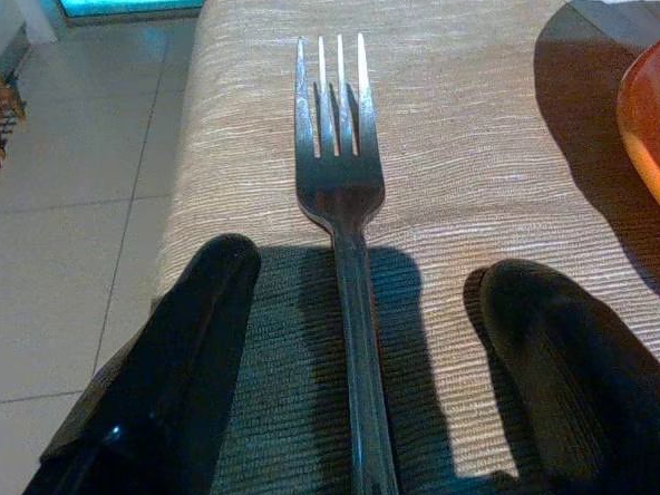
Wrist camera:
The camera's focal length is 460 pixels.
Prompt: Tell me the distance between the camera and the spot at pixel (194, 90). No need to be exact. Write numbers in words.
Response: one hundred seventy-three millimetres

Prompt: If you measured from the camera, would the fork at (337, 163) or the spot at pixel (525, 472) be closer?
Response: the spot at pixel (525, 472)

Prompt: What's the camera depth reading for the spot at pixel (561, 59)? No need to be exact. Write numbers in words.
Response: one hundred seventy millimetres

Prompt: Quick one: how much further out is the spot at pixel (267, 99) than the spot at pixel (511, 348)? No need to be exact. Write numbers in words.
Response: seventy millimetres

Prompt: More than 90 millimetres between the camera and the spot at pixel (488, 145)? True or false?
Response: true

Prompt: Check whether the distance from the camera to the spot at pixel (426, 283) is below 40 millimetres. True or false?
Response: false

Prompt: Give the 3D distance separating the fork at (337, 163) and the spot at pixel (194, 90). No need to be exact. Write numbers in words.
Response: eighty-two millimetres

